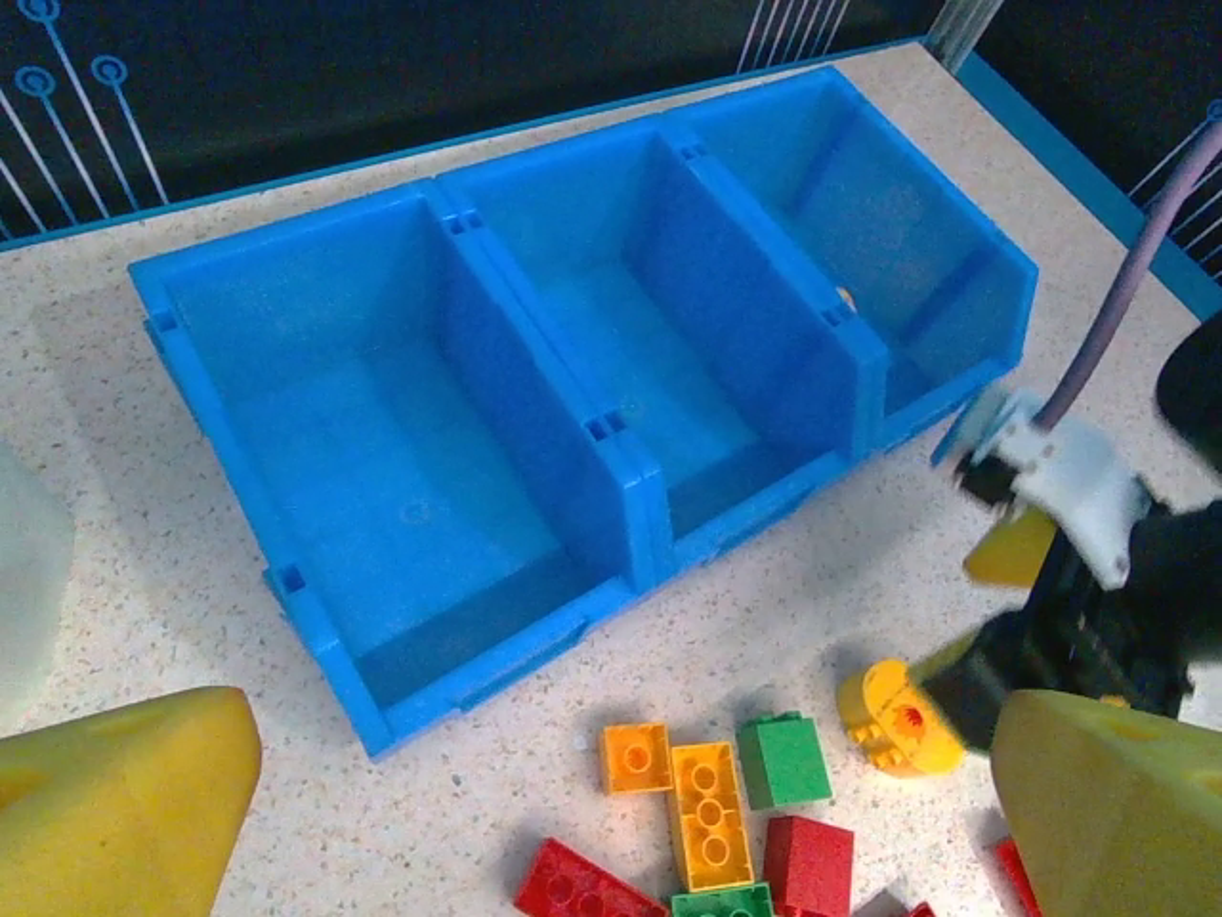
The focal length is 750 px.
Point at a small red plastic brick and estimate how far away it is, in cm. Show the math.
Pixel: (808, 854)
Edge pixels: (764, 866), (850, 866)
Size in pixels = 850 - 764 = 86 px
True size: about 4.0 cm
Depth = focal length * true size / size in pixels = 750 * 4.0 / 86 = 34.9 cm
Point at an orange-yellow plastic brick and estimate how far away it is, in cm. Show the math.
Pixel: (707, 801)
Edge pixels: (672, 821), (742, 811)
Size in pixels = sqrt((742 - 672)^2 + (821 - 811)^2) = 71 px
True size: about 3.6 cm
Depth = focal length * true size / size in pixels = 750 * 3.6 / 71 = 38.0 cm
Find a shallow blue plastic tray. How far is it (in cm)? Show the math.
Pixel: (499, 392)
Edge pixels: (514, 157), (717, 555)
Size in pixels = sqrt((717 - 514)^2 + (555 - 157)^2) = 447 px
True size: about 24.5 cm
Depth = focal length * true size / size in pixels = 750 * 24.5 / 447 = 41.1 cm
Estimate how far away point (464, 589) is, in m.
0.40
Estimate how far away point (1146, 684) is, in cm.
26.6
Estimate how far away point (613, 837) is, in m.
0.36
